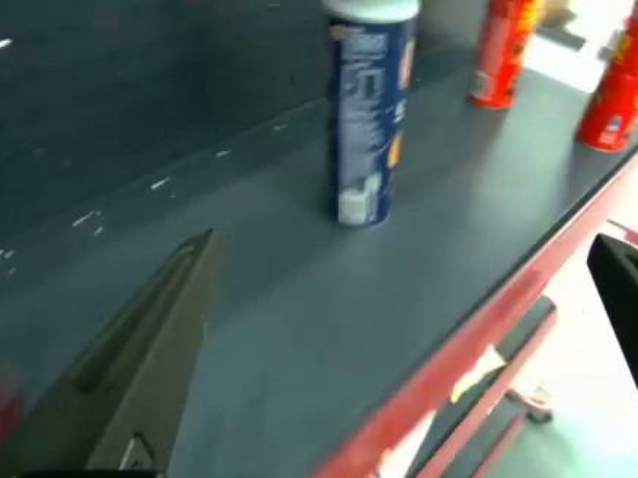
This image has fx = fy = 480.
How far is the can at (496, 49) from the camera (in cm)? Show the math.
Actual size ~ 5.4 cm
Edge pixels: (480, 46), (521, 56)
Size in the image = sqrt((521 - 480)**2 + (56 - 46)**2) = 42 px
Depth = focal length * actual size / size in the image = 480 * 5.4 / 42 = 61.7 cm
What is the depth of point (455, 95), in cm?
68.7
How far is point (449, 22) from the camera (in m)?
0.68
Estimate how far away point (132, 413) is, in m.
0.08
